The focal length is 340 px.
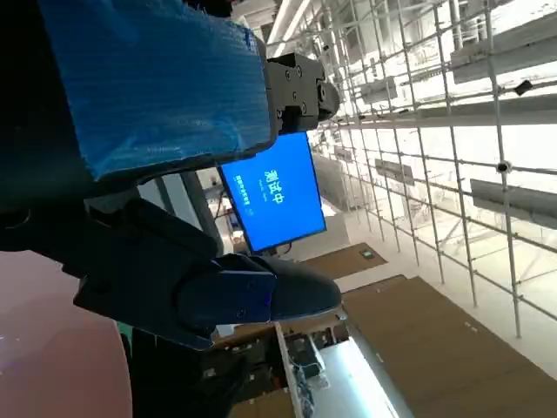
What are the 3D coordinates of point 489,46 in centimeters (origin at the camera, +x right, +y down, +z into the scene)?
(156.0, -121.0, 248.4)

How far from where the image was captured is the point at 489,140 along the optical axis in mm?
2819

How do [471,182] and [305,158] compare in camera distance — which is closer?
[305,158]

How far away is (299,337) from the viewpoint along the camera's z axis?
320.6cm

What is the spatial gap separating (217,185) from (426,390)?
6.672 feet

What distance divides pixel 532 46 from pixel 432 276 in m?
2.277

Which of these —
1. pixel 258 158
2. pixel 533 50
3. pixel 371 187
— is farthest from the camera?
pixel 371 187

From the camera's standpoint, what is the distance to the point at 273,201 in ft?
4.470

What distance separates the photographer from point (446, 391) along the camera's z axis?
7.401 feet

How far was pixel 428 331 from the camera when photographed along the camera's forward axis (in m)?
2.788

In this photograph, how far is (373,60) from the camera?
13.442 ft

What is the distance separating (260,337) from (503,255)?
232.1 centimetres

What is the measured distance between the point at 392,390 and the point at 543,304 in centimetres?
144.8

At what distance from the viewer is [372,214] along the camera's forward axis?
16.469ft

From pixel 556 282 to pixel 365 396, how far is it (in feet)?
5.602

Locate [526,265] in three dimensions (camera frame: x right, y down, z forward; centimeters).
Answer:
(208.7, 45.1, 282.6)

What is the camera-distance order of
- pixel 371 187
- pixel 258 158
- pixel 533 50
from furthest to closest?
pixel 371 187
pixel 533 50
pixel 258 158

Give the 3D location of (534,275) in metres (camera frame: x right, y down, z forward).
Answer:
(2.110, 0.528, 2.769)

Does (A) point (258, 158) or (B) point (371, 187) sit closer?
(A) point (258, 158)

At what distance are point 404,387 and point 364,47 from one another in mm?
3736

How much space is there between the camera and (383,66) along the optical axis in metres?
3.945

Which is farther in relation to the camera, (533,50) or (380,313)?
(380,313)

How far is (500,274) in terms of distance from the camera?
3.095 m
